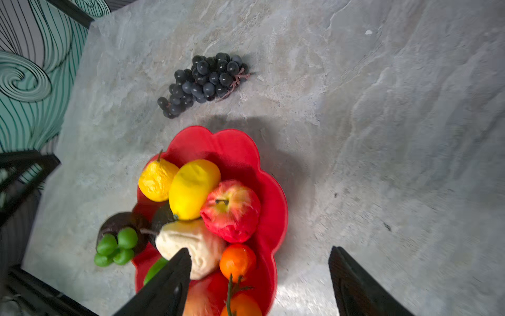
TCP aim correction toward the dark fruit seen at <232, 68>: 3.8 centimeters to the left, 7.7 centimeters up
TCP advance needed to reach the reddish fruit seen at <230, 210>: 8.8 centimeters
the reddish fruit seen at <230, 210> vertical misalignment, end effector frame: 5.0 centimeters down
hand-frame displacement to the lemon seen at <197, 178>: 7.7 centimeters to the left, 3.8 centimeters down, 12.9 centimeters forward
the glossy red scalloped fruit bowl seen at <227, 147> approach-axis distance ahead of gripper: 17.1 centimeters
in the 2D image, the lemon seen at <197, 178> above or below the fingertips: above
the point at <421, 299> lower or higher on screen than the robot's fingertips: lower
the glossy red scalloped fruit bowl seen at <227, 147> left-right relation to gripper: left
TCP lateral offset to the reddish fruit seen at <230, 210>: 3.0 centimeters to the left
